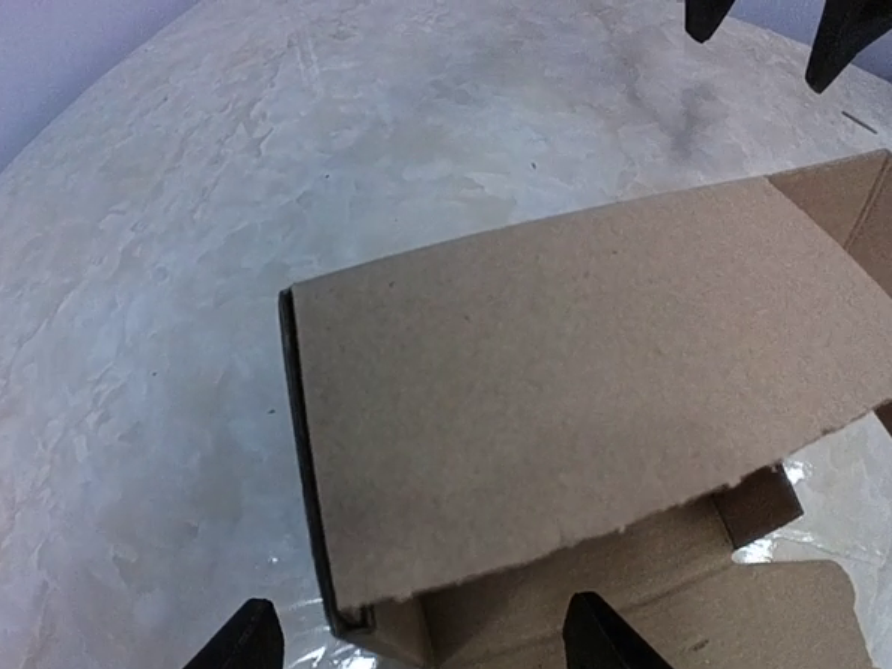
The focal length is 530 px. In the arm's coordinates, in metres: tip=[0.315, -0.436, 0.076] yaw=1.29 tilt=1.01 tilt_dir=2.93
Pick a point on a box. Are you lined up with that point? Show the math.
Box: at (554, 407)
Spot straight below the gripper: (421, 621)
Gap right in the picture ≈ 0.023 m
Gap up in the picture ≈ 0.024 m
Picture right, in the arm's axes = (cos(yaw), sin(yaw)) = (cos(1.29), sin(1.29)) = (0.277, 0.961)
Picture up, in the arm's axes = (-sin(yaw), cos(yaw)) = (-0.961, 0.277)
Move = gap right × picture right + gap up × picture up = 0.023 × (0.277, 0.961) + 0.024 × (-0.961, 0.277) = (-0.017, 0.029) m
Target = tip + move = (0.315, -0.436) + (-0.017, 0.029) = (0.298, -0.407) m
Length of the move = √((-0.017)² + 0.029²) = 0.034 m
Lined up (within 0.02 m)? 0.034 ≥ 0.02, so no
